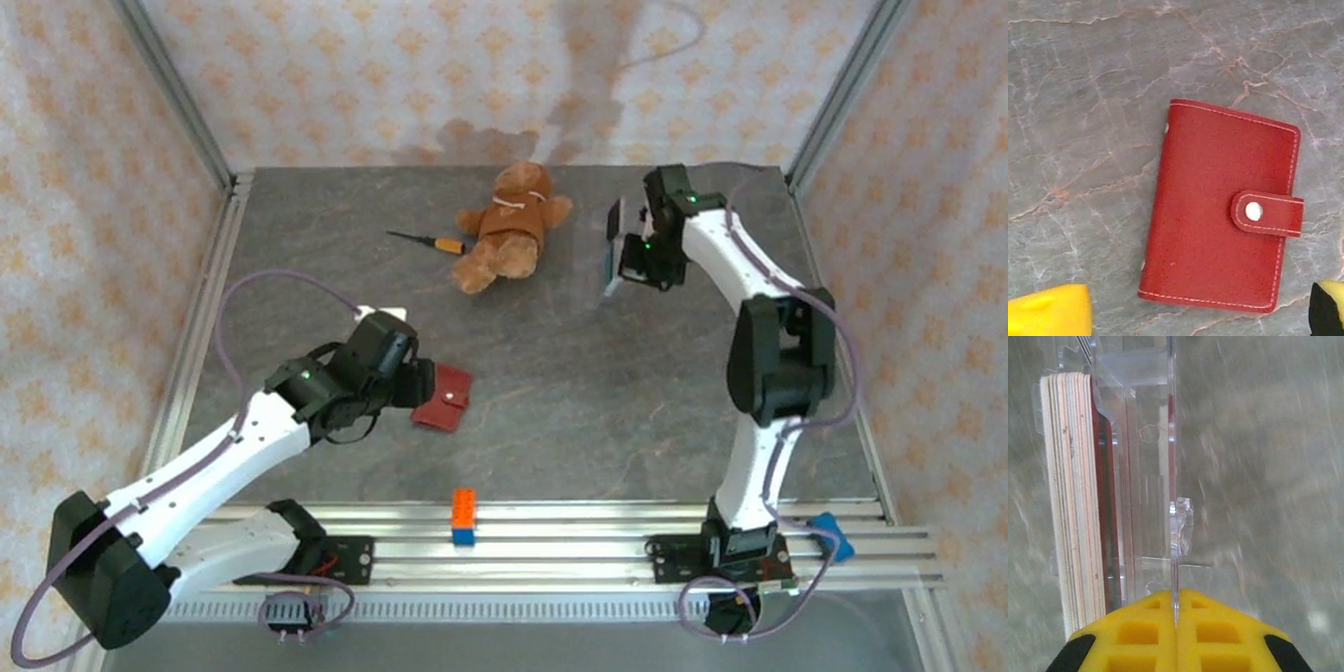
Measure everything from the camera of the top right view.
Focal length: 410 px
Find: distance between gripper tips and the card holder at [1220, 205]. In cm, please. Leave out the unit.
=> 12.4
